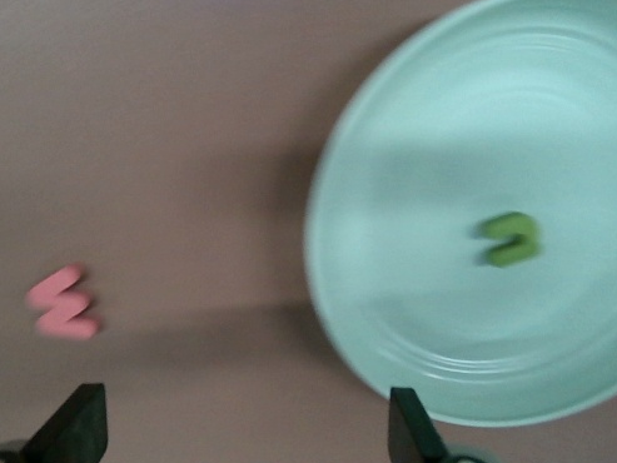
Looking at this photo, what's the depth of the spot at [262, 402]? 9.9 inches
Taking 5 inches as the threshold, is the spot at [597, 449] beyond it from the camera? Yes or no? yes
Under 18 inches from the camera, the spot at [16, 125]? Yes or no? yes
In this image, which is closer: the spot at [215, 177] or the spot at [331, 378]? the spot at [215, 177]
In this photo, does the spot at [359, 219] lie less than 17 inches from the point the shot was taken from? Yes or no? yes
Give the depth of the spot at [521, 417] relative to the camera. 9.7 inches
